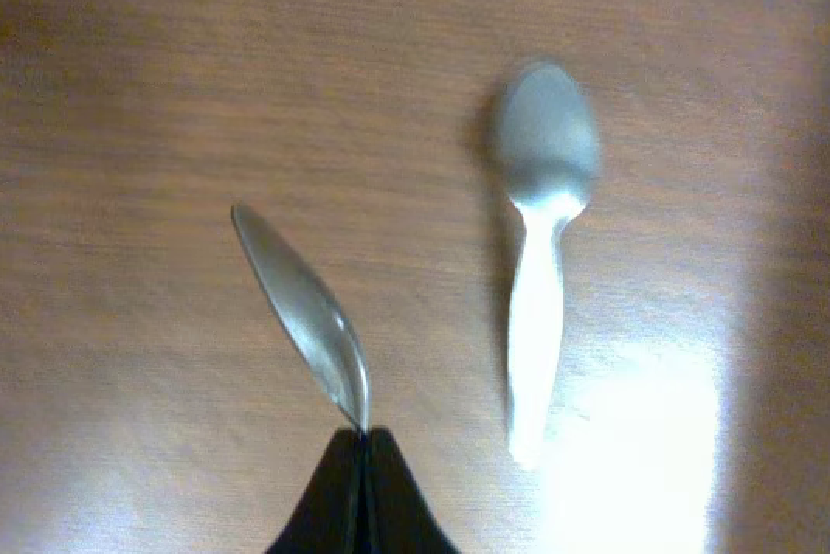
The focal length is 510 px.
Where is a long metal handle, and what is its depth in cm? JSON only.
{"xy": [537, 290], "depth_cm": 16.4}
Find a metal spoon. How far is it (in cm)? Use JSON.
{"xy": [546, 132], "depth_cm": 14.0}
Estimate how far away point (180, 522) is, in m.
0.182
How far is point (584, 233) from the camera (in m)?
0.161
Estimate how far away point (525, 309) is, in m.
0.165
